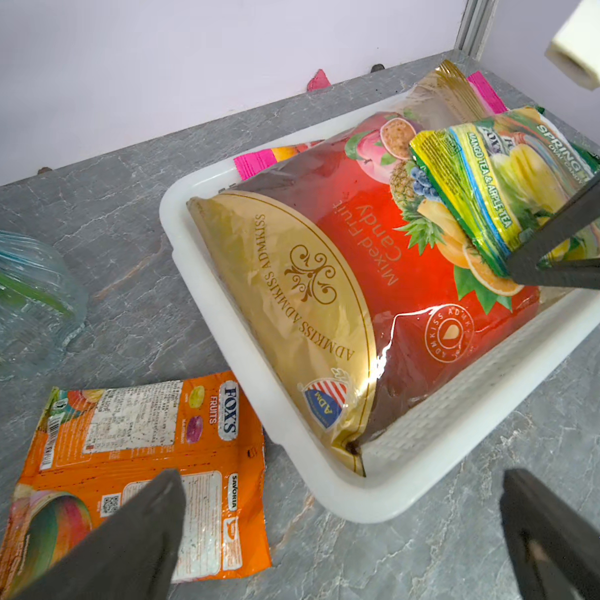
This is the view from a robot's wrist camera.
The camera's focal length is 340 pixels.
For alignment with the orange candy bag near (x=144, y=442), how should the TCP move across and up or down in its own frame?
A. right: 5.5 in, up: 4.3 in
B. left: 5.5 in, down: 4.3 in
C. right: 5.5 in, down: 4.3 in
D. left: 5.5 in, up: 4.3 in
B.
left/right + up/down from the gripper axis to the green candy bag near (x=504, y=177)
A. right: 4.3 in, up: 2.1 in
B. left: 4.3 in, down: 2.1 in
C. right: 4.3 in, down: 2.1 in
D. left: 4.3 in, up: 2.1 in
A.
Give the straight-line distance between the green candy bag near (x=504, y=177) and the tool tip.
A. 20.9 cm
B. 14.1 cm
A.
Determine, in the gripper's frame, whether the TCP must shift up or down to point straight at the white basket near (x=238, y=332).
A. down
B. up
A.
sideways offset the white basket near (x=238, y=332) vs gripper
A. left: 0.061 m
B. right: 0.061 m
A.
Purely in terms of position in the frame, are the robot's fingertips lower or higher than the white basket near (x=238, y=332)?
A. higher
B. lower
B.
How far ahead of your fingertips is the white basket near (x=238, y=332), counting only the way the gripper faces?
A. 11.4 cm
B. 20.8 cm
A.
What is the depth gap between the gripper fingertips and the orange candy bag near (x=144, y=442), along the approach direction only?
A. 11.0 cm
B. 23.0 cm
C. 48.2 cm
A.
